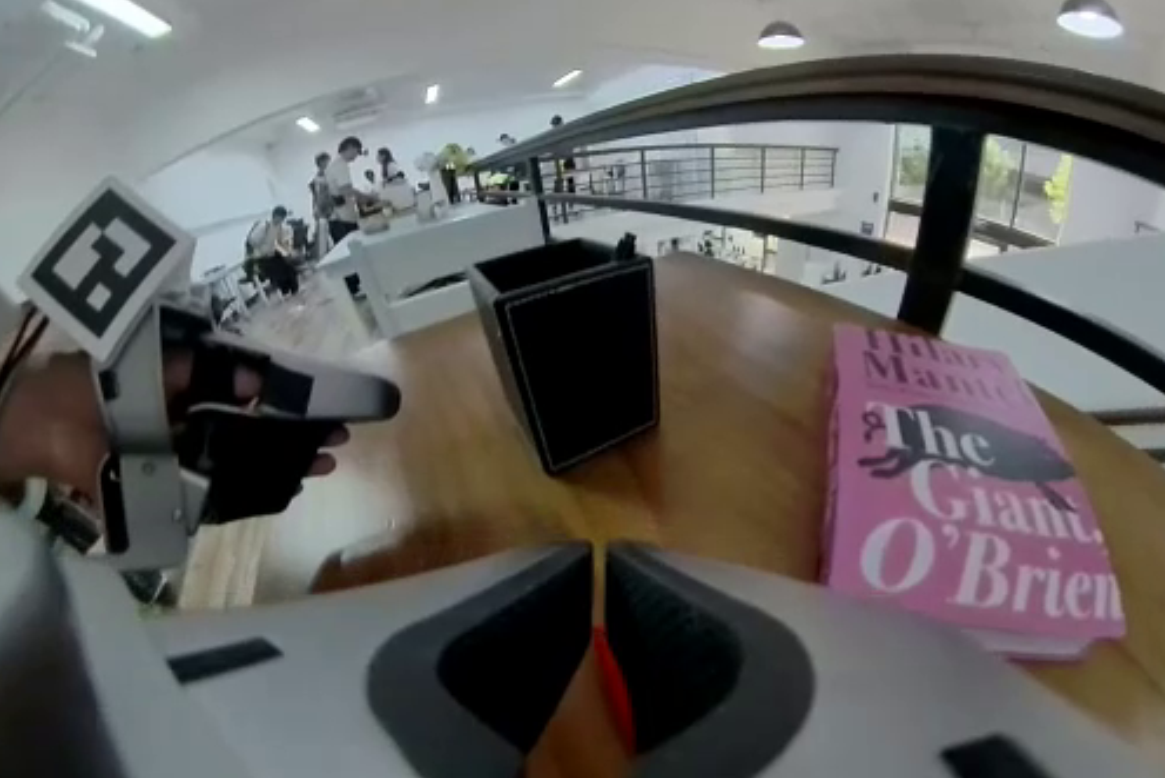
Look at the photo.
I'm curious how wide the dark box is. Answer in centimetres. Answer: 9 centimetres
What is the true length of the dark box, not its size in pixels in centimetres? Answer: 14 centimetres
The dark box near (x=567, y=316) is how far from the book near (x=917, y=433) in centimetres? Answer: 20 centimetres
